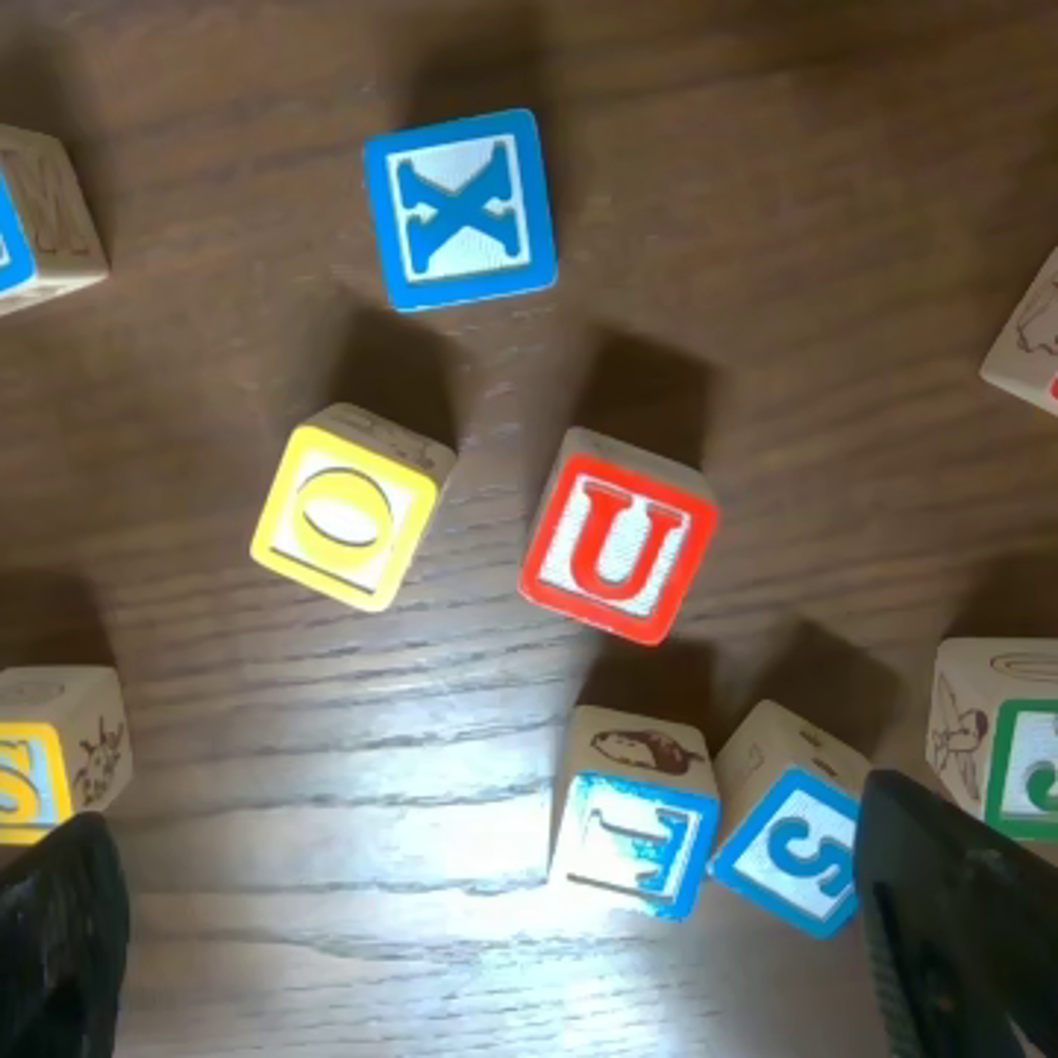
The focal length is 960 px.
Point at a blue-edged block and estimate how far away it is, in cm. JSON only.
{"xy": [454, 174], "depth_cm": 16.3}
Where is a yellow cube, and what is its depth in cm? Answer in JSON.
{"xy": [362, 471], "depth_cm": 17.9}
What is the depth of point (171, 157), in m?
0.20
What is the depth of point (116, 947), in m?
0.09
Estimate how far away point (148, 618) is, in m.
0.23
